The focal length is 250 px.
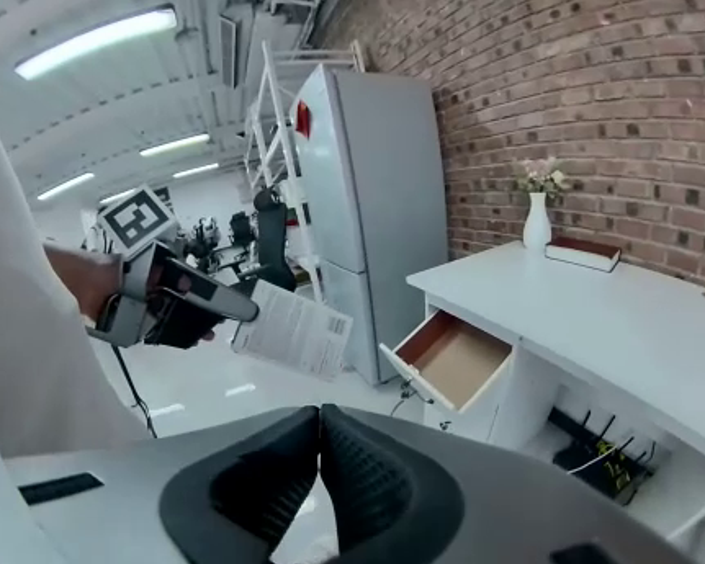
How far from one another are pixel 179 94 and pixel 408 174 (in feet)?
11.636

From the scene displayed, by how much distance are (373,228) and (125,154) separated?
542.6 cm

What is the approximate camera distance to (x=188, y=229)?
4272 millimetres

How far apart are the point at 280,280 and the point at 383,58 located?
5.646ft

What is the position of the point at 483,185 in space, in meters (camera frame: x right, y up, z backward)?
(0.627, 0.452, -1.090)

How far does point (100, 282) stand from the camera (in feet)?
0.558

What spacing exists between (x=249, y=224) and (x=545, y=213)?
4.558m

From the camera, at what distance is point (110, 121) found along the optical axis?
2174 mm

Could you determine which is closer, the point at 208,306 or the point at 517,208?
the point at 208,306

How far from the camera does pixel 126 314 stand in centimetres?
18.0

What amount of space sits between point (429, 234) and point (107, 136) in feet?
15.882

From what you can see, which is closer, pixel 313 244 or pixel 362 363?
pixel 362 363

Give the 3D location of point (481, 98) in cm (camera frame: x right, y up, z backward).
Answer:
(59.7, 80.6, -91.7)

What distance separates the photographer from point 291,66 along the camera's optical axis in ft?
4.147

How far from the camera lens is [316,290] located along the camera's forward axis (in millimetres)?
1659

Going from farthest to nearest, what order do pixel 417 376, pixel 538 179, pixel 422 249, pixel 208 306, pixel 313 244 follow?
pixel 313 244, pixel 422 249, pixel 538 179, pixel 417 376, pixel 208 306

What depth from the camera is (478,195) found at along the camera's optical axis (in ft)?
3.712

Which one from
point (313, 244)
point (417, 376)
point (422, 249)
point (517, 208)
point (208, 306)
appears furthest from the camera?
point (313, 244)

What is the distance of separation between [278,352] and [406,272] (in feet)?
3.420

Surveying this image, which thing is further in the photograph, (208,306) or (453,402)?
(453,402)

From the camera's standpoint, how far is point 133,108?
2198mm

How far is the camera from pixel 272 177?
2226mm

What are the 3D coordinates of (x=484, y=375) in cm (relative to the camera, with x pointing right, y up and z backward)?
(38.8, -26.6, -66.6)
